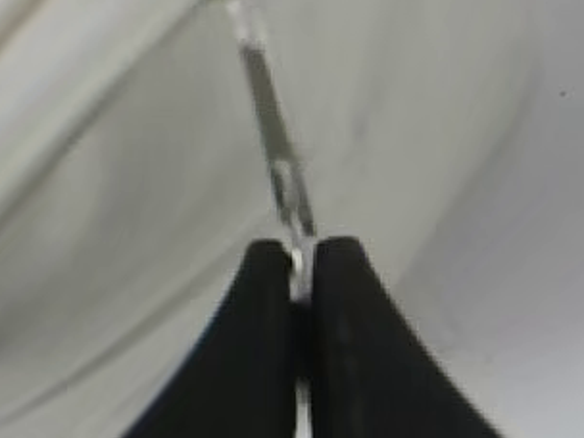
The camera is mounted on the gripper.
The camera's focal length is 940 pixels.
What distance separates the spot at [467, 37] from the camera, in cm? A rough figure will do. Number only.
19
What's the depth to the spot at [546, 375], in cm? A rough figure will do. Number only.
17
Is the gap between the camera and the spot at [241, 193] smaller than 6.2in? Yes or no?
No
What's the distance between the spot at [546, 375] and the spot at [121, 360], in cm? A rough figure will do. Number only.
9
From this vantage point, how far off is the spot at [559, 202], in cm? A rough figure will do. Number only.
18
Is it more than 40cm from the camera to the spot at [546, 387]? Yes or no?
No
